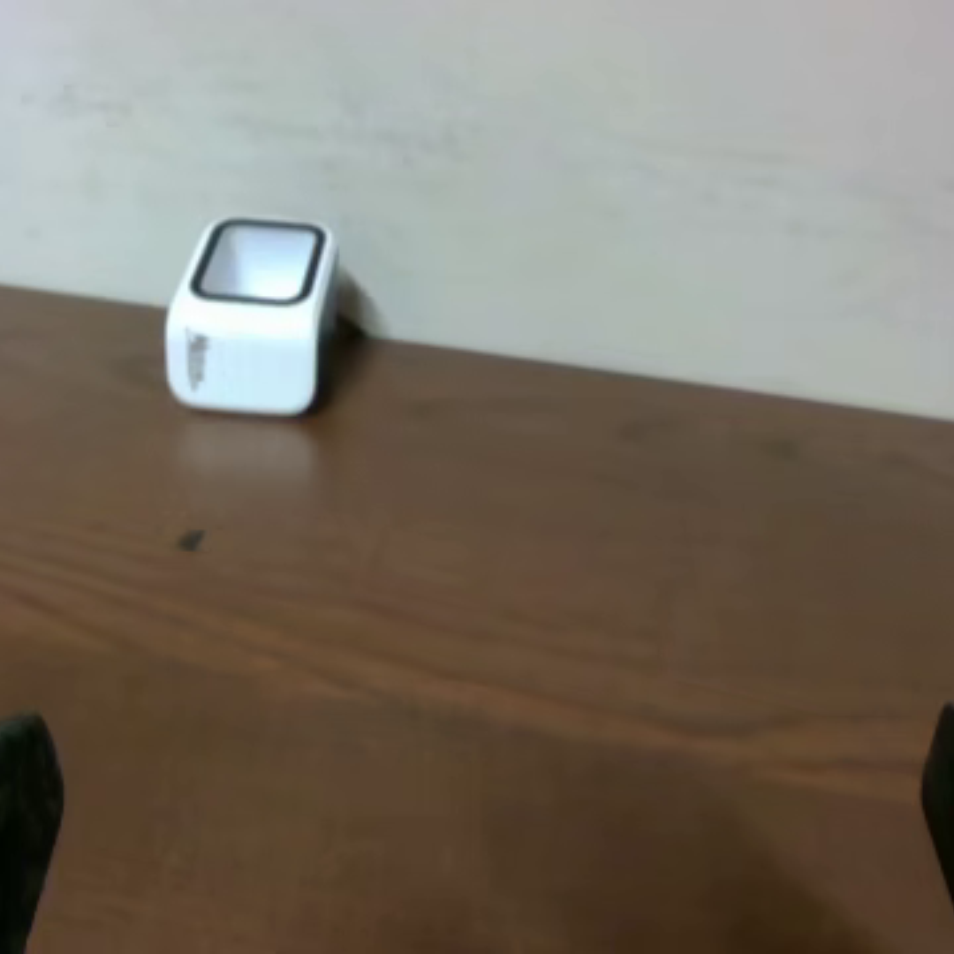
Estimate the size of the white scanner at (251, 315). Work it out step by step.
True size ≈ 9.1 cm
Endpoints: (170, 308), (331, 322)
Size in pixels = √((331 − 170)² + (322 − 308)²) = 162 px
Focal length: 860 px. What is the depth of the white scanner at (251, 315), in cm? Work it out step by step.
Depth = focal length × true size ÷ size in pixels = 860 × 9.1 ÷ 162 = 48.3 cm
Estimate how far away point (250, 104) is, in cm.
56.4
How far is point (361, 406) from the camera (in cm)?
52.8
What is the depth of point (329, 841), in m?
0.270
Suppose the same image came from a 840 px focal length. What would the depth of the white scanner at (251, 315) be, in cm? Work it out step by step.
Depth = focal length × true size ÷ size in pixels = 840 × 9.1 ÷ 162 = 47.2 cm
